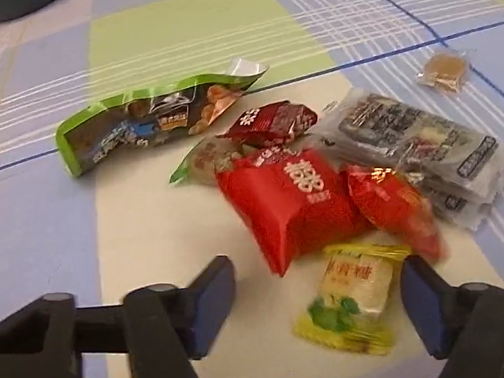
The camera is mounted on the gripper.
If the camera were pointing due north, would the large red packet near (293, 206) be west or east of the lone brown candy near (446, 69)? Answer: West
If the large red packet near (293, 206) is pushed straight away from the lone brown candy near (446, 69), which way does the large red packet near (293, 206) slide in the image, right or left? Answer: Left
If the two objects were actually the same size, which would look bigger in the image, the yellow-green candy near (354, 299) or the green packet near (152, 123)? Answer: The yellow-green candy
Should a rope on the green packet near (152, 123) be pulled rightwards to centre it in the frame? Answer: Yes
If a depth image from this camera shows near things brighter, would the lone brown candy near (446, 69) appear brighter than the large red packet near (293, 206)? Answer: No
